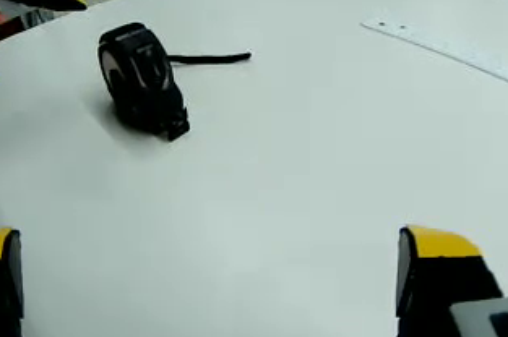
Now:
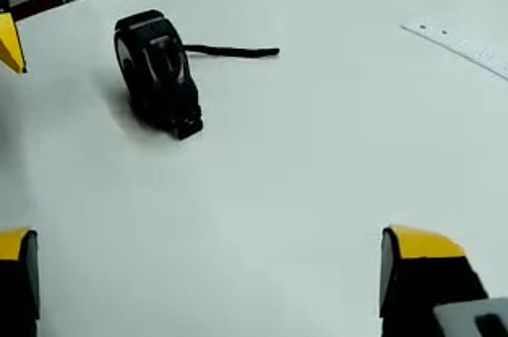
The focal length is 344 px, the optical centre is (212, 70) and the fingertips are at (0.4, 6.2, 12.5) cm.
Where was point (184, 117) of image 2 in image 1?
[172, 120]
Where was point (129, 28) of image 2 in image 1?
[114, 40]
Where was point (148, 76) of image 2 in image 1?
[137, 83]
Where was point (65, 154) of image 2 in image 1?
[58, 163]
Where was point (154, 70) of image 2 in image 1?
[142, 77]
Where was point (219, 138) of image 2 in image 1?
[206, 142]
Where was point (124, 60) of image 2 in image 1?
[109, 70]
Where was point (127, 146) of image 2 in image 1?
[116, 152]
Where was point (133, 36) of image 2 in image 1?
[120, 47]
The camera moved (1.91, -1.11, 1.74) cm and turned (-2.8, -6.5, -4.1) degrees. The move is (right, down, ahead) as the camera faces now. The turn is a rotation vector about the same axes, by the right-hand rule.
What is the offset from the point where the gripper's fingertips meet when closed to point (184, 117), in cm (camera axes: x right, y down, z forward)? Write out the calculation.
Match in image 1: (172, 120)
Lens distortion: small
Corrected for the turn = (172, 120) rotated by (2.8, 6.5, 4.1) degrees = (208, 101)
Parallax in x = 208 - 184 = 24 px
Pixels from centre = 208 - 212 = -4 px
Depth = (focal length * move right - pixels from centre * move ahead) / parallax = (344 * 1.91 - (-4) * 1.74) / 24 = (657.04 - (-6.96)) / 24 = 664 / 24 = 27.7 cm
Right of the camera = (x - centre x) * depth / focal length = (184 - 212) * 27.7 / 344 = -2.3 cm
Down from the camera = (y - centre y) * depth / focal length = (117 - 70) * 27.7 / 344 = 3.8 cm
From the fingertips = (right, down, depth) - fingertips = (-2.3, 3.8, 27.7) - (0.4, 6.2, 12.5) = (-2.7, -2.4, 15.2) cm
Is that point where the fingertips would close? no
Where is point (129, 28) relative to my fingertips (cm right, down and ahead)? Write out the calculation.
Match in image 1: (114, 40)
Lens distortion: small
Corrected for the turn = (114, 40) rotated by (2.8, 6.5, 4.1) degrees = (157, 18)
Parallax in x = 157 - 129 = 28 px
Pixels from centre = 157 - 212 = -55 px
Depth = (focal length * move right - pixels from centre * move ahead) / parallax = (344 * 1.91 - (-55) * 1.74) / 28 = (657.04 - (-95.7)) / 28 = 752.74 / 28 = 26.9 cm
Right of the camera ~ -6.7 cm
Down from the camera ~ -3.4 cm
From the fingertips = (right, down, depth) - fingertips = (-6.7, -3.4, 26.9) - (0.4, 6.2, 12.5) = (-7.1, -9.6, 14.4) cm
Is that point where the fingertips would close? no
